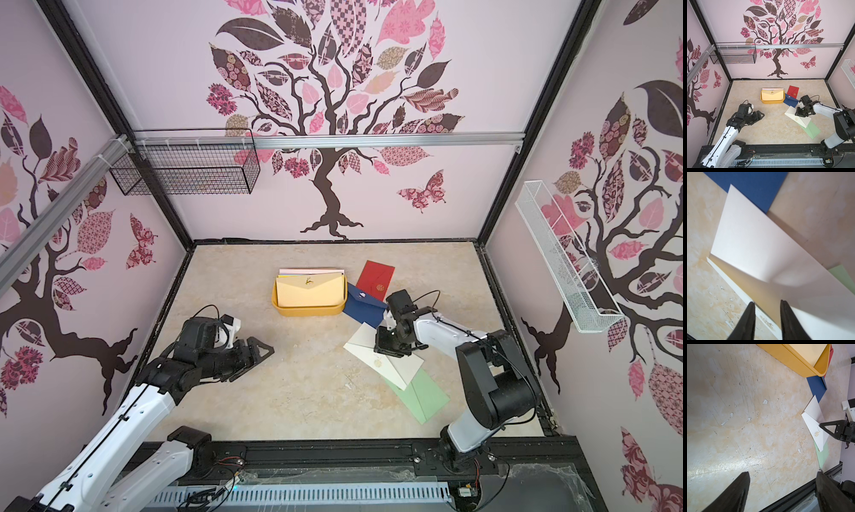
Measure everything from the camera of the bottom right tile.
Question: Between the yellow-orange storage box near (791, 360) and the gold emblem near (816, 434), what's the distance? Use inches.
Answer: Around 11.6 inches.

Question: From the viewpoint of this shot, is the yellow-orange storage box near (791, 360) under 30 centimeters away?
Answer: Yes.

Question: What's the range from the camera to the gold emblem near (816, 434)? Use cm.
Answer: Around 39.4 centimeters.

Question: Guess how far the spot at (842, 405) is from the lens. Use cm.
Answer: Around 31.7 centimeters.

